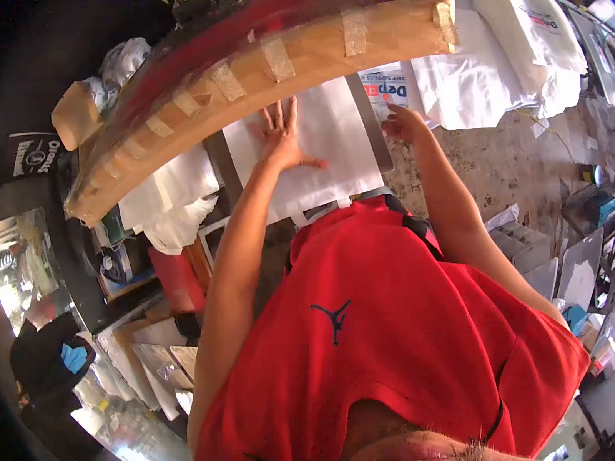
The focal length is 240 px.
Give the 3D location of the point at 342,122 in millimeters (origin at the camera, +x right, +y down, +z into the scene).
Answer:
(72, -228, 460)

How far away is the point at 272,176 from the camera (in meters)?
0.421

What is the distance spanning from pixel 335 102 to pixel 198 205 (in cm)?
50.8

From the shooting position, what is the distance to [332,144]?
0.484 m

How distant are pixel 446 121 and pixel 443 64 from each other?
169 millimetres

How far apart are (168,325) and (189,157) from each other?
126.8cm

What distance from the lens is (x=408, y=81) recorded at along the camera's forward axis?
1.662 ft

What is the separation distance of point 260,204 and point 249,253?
0.294 ft

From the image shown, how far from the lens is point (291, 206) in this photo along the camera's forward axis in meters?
0.539

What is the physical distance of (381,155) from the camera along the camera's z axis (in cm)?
46.8

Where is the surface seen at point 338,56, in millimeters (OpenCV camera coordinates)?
(16, -97, 106)

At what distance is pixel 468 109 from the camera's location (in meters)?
0.486

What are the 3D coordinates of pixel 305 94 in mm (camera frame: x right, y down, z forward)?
(-9, -294, 456)

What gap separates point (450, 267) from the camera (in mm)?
225

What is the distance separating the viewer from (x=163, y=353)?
92.9 centimetres

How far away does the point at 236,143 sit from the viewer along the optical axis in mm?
501
